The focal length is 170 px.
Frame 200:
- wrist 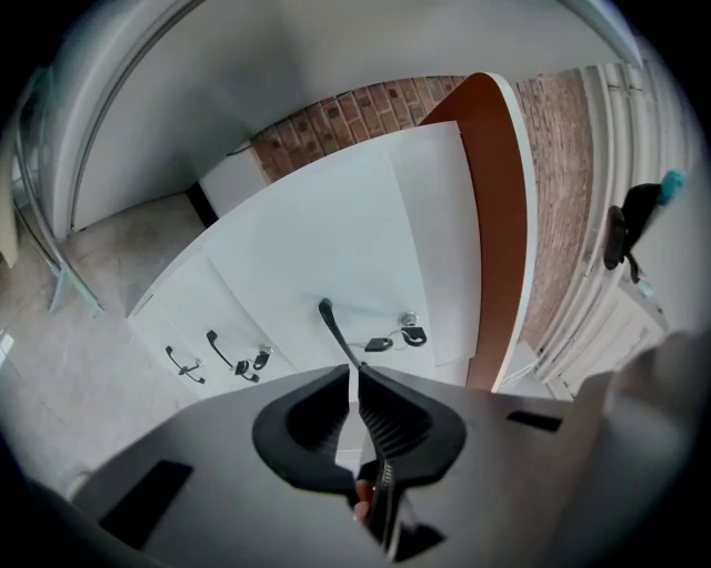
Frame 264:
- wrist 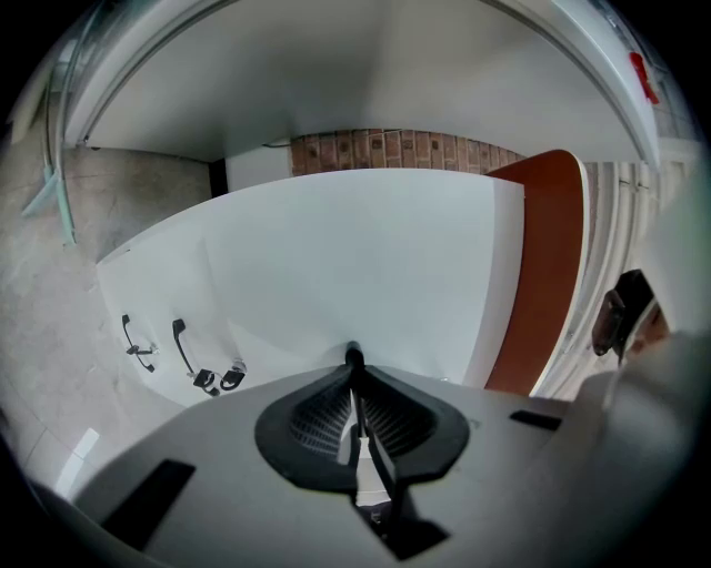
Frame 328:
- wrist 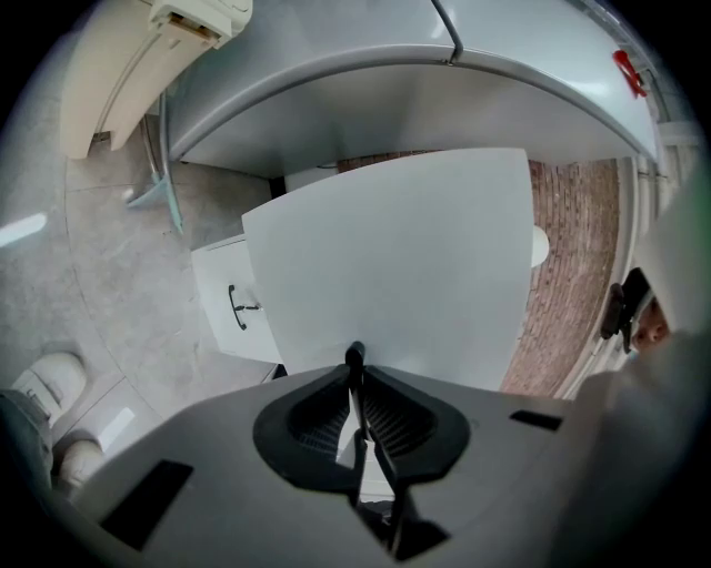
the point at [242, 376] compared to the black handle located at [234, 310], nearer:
The black handle located at [234, 310].
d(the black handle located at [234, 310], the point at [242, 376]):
36.5 cm.
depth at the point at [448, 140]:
46.1 cm.
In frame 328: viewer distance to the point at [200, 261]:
35.1 cm.
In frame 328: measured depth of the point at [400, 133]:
43.1 cm.
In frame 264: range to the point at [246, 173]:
50.5 cm.
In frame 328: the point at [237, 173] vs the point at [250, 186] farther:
The point at [250, 186].
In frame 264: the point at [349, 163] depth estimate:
55.0 cm.
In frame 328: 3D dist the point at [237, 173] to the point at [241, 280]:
49.3 cm.
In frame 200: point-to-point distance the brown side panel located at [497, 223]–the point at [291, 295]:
19.8 cm.
